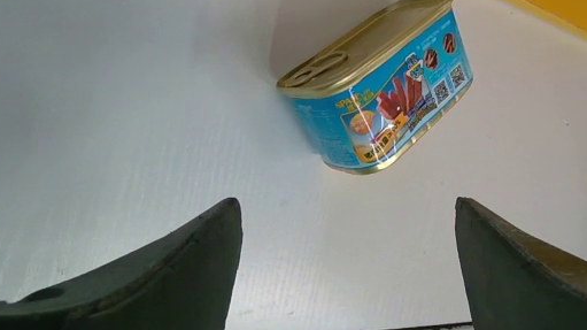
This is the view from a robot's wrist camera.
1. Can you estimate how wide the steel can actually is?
I'd estimate 3.7 inches.
